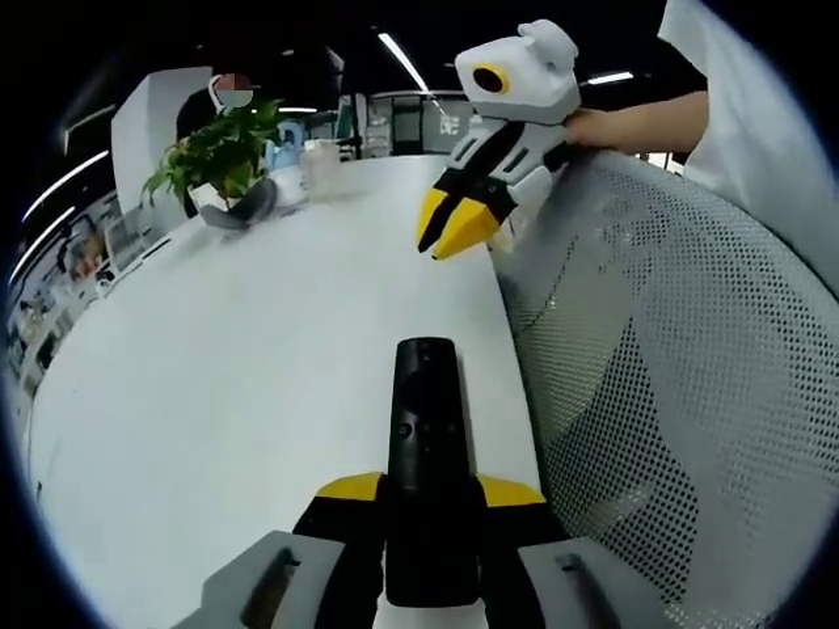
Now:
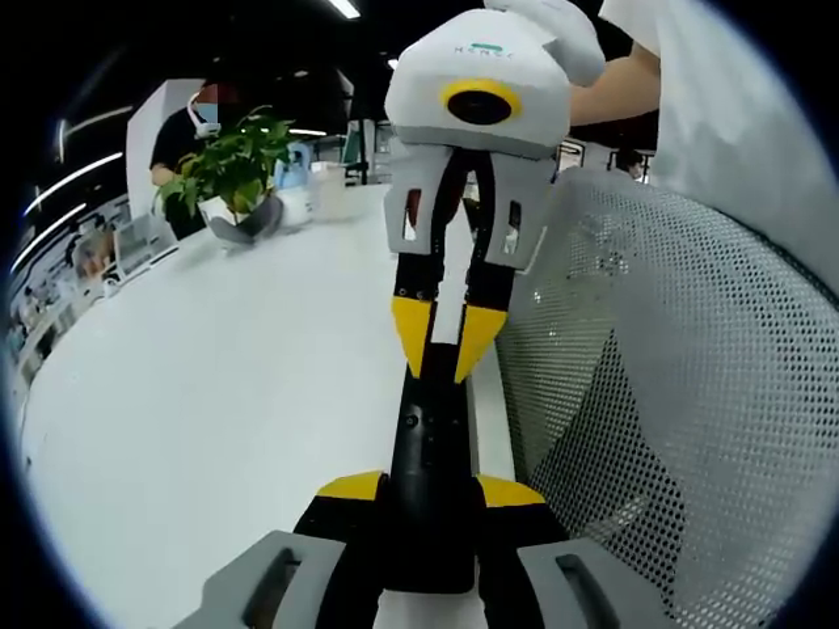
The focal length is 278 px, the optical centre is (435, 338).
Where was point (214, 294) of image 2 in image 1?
[210, 285]
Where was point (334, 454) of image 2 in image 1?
[354, 457]
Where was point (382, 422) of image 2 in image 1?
hidden
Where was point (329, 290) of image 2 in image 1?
[331, 274]
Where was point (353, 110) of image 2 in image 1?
[344, 85]
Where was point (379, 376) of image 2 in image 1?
[393, 369]
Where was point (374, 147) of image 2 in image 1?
[366, 121]
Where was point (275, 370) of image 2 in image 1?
[282, 367]
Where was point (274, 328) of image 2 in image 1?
[276, 320]
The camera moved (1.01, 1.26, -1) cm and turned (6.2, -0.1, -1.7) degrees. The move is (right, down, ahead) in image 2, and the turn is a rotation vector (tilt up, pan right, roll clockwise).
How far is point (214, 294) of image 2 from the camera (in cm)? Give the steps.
Match in image 1: (210, 285)
Lens distortion: too large to triangulate
Depth by eye ≈ 29.5 cm
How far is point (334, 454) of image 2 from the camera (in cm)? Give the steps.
Match in image 1: (354, 457)
Lens distortion: too large to triangulate
Depth by eye ≈ 13.7 cm
